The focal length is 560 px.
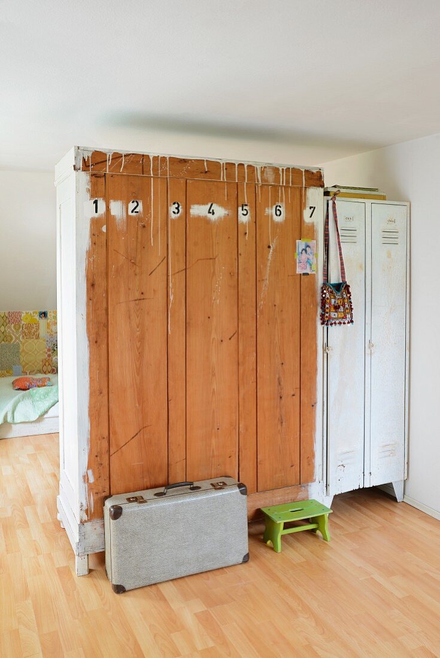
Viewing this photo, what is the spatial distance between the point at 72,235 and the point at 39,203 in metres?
3.03

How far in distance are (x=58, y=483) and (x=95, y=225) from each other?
2.18 metres

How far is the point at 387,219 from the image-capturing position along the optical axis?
12.1ft

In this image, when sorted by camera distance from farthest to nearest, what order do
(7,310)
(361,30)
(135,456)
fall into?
(7,310) > (135,456) > (361,30)

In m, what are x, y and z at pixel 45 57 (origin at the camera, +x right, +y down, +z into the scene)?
(-0.72, -1.12, 2.32)

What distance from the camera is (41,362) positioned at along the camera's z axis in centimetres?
606

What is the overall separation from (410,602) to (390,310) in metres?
1.79

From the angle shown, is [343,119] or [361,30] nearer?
[361,30]

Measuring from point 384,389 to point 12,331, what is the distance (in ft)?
12.8

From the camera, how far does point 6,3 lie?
6.05 ft

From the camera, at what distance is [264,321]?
3.34 m

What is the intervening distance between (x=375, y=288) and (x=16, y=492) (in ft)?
9.38

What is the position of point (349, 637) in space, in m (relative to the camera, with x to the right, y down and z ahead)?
(0.56, 1.33, 2.43)

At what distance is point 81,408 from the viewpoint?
9.62 feet

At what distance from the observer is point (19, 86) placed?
8.83 feet

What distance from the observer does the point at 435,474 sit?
3.67m

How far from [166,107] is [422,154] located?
1.73 m

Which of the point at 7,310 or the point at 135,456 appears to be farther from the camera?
the point at 7,310

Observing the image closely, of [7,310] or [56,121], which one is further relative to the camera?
[7,310]

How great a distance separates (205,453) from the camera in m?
3.24

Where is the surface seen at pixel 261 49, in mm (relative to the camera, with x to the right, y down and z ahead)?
(165, -1101, 2217)

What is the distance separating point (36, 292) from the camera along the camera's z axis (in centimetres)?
598

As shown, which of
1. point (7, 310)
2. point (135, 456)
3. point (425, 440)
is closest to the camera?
point (135, 456)
